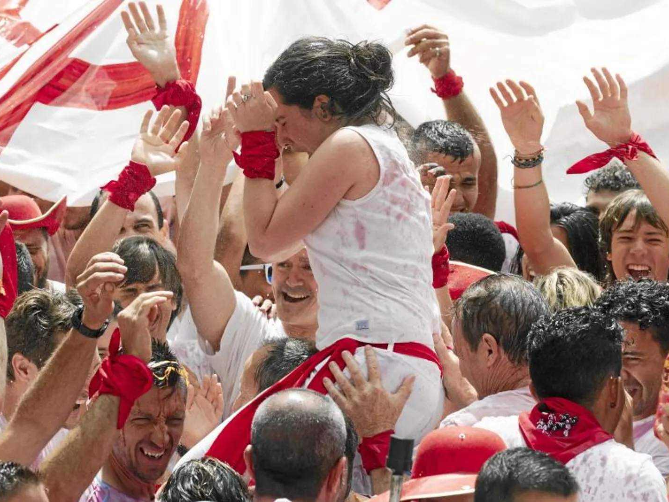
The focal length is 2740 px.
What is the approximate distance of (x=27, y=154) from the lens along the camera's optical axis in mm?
15539

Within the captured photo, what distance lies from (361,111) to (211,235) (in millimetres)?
1957

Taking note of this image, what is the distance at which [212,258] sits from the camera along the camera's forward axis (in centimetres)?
1193

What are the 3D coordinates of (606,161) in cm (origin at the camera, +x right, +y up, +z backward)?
(122, 40, -1229)

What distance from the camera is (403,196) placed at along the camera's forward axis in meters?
9.67

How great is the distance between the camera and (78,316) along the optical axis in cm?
1016

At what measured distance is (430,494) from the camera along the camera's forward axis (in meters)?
7.81

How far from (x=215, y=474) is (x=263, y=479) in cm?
37

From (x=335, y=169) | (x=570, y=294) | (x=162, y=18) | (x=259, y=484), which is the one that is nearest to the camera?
(x=259, y=484)

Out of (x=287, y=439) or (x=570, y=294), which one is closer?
(x=287, y=439)

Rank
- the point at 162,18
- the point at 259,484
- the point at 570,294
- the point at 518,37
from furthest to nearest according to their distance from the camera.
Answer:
the point at 518,37 > the point at 162,18 > the point at 570,294 > the point at 259,484

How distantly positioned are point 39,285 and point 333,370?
5.33m

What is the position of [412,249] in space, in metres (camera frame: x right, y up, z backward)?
(0.28, 0.01, -9.67)

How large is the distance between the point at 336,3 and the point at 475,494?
9.69 metres

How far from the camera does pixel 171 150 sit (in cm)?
1271

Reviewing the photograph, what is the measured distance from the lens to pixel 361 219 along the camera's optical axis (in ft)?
31.4

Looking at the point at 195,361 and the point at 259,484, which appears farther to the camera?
the point at 195,361

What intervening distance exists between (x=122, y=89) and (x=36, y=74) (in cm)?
53

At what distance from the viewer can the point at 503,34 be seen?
17443mm

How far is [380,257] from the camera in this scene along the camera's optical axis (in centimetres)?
954

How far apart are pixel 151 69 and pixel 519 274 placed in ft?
7.52

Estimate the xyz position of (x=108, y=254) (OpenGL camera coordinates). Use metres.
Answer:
(-0.82, -0.01, -9.98)

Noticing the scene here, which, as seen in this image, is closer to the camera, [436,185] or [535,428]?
[535,428]
